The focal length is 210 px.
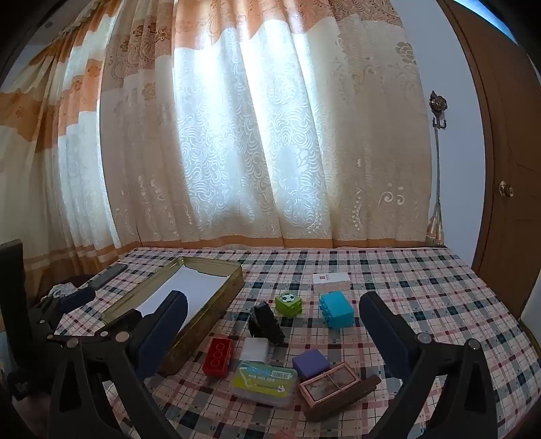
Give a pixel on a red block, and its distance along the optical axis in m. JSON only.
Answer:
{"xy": [219, 356], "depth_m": 0.255}

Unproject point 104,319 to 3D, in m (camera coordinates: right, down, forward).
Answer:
(-0.332, 0.173, 0.282)

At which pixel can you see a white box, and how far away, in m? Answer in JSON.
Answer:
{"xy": [330, 282], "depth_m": 0.401}

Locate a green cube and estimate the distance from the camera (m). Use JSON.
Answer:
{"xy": [288, 304], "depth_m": 0.349}

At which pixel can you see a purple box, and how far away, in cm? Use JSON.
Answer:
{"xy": [310, 362], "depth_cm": 23.6}

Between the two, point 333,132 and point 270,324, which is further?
point 333,132

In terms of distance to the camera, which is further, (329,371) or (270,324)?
(270,324)

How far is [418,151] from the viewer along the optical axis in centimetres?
43.3

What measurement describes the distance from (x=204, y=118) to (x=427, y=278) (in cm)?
74.6

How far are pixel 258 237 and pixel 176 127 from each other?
0.45 metres

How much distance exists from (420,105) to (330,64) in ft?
0.88

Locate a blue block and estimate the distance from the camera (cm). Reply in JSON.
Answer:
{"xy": [336, 308], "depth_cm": 31.9}

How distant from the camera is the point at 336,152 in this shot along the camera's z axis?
50.3 cm

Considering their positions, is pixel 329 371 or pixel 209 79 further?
pixel 209 79

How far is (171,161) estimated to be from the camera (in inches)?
22.77

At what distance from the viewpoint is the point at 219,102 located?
498 millimetres

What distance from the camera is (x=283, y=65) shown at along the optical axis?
42.1cm

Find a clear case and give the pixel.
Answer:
[264,378]

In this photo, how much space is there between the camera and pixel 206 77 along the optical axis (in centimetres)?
46.7

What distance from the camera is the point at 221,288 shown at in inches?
14.74

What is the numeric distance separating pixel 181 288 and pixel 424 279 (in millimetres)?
583

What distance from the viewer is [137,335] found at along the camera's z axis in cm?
6.2

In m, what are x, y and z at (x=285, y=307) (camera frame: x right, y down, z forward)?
(0.022, 0.133, 0.351)
